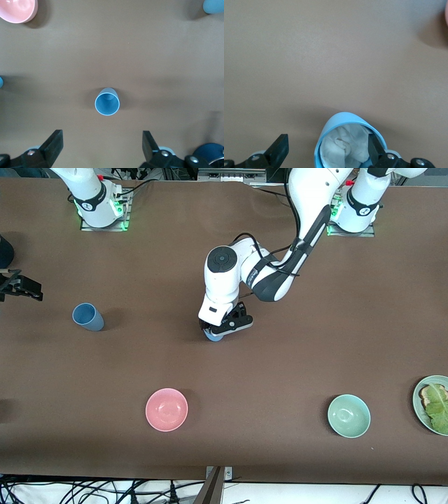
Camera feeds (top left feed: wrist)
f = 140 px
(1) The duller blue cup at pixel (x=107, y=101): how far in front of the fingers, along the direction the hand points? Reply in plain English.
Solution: In the gripper's forward direction, the gap from the tips to the duller blue cup at pixel (x=107, y=101) measures 35.4 centimeters.
